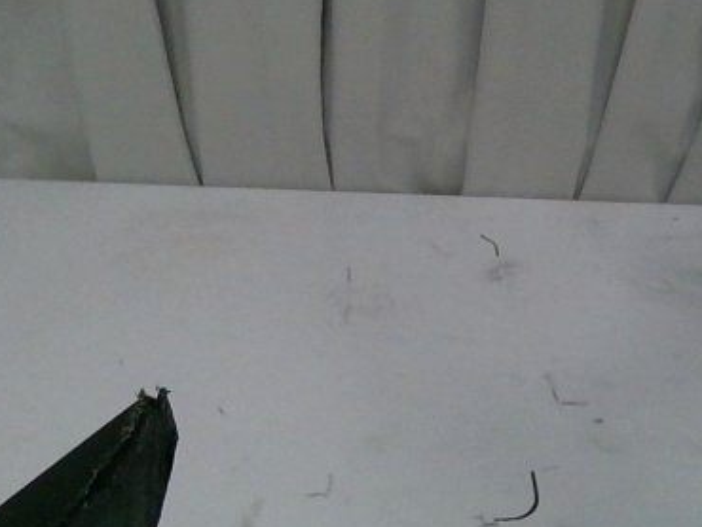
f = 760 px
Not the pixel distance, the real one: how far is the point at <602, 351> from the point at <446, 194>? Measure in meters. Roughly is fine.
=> They're about 0.24 meters apart.
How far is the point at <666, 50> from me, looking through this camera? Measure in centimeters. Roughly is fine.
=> 59 centimeters or so.
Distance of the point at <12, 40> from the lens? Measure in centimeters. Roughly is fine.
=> Depth: 64 centimeters.
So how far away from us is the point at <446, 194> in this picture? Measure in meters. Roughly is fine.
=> About 0.70 meters from the camera.
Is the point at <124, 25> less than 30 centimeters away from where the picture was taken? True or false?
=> False.
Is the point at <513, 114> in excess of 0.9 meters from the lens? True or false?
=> False.
